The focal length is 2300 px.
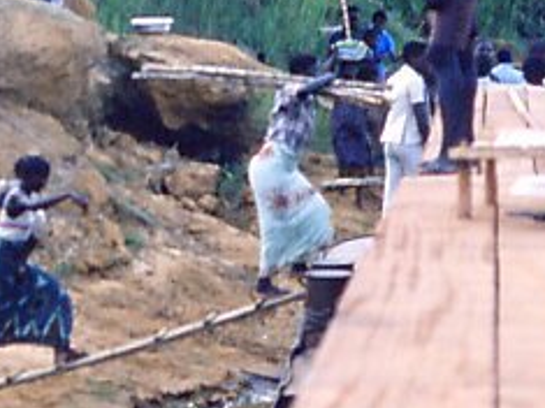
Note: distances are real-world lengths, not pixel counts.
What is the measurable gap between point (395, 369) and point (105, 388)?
12.5m

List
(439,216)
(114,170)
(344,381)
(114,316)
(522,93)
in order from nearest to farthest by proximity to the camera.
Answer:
(344,381)
(439,216)
(522,93)
(114,316)
(114,170)

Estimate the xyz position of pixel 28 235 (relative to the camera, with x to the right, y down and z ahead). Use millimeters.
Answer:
(-1355, 175, 12740)

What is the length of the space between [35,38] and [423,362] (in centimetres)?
1621

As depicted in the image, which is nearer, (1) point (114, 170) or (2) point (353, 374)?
(2) point (353, 374)

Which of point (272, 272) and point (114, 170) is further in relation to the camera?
point (114, 170)

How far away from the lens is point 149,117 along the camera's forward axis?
75.3 feet

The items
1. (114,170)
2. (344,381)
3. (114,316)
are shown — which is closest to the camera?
(344,381)

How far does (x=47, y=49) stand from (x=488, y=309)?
51.4 feet

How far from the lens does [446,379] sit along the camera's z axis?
4.40 meters

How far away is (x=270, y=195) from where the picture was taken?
42.3ft

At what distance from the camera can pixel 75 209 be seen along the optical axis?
64.8 ft

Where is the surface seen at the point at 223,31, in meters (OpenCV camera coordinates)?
(-0.55, -1.94, 25.77)

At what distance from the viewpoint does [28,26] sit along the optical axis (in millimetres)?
20413

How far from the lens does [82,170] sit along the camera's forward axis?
67.4ft

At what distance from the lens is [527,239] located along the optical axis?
642 centimetres

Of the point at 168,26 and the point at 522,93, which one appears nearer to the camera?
the point at 522,93

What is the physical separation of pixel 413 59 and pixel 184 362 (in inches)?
238

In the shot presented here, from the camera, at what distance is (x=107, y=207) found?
67.0 ft

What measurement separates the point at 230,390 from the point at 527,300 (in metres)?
12.4

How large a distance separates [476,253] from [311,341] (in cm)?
191

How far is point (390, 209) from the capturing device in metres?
7.31

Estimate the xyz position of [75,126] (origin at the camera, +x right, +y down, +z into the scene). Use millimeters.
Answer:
(-1842, -726, 21402)
